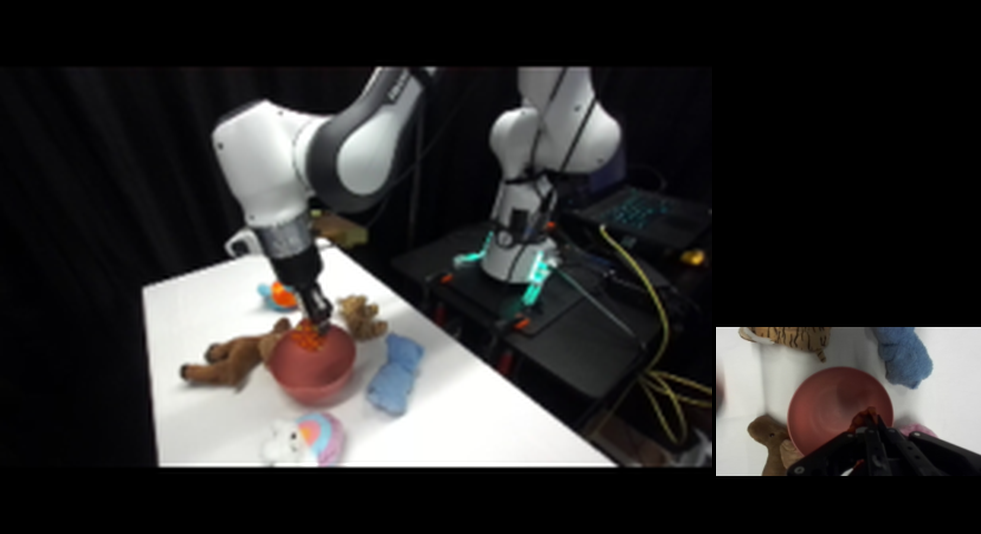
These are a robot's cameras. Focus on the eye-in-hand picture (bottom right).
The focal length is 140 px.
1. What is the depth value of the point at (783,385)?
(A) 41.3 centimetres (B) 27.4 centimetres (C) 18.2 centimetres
B
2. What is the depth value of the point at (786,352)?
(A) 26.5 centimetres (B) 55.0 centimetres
A
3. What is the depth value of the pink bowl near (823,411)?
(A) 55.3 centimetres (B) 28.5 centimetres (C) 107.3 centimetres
B
